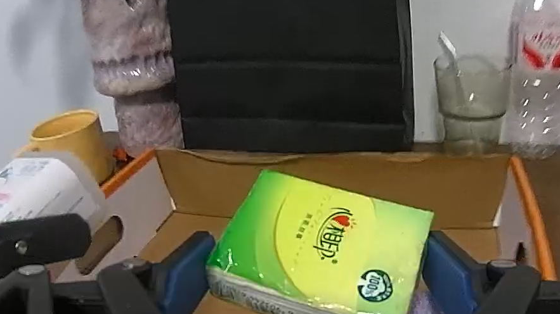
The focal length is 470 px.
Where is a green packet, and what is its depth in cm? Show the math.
Location: (323, 259)
Edge pixels: (223, 231), (415, 287)
Apparent size = √((415 − 223)² + (287 − 231)²) = 200 px
Actual size ≈ 5.8 cm
Depth = focal length × actual size / apparent size = 470 × 5.8 / 200 = 13.6 cm
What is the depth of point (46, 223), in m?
0.147
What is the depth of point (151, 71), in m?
0.533
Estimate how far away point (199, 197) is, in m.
0.441
